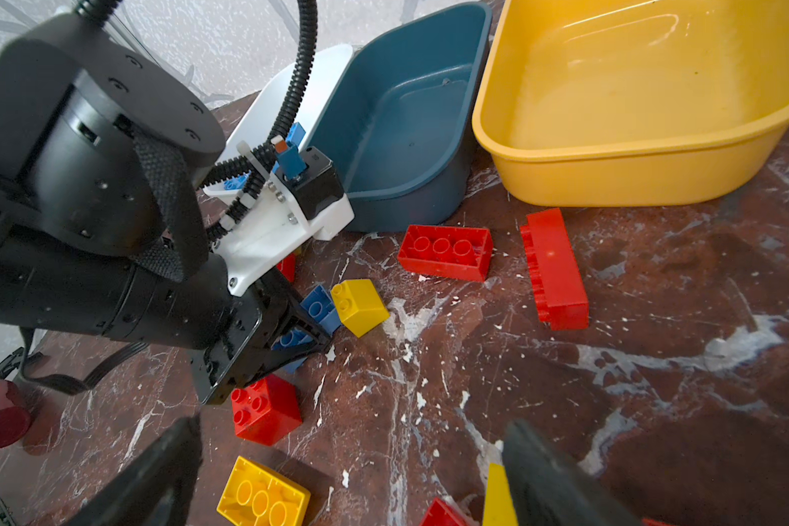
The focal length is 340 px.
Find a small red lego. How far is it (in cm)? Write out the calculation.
Pixel: (267, 418)
Opposite edges: (233, 417), (298, 404)
Apparent size = √((298 - 233)² + (417 - 404)²) = 66 px
Real size ≈ 4.6 cm
Distance from the camera = focal length × real size / apparent size = 340 × 4.6 / 66 = 23.7 cm
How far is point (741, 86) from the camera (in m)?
0.227
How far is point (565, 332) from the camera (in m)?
0.205
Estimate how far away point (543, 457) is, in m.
0.077
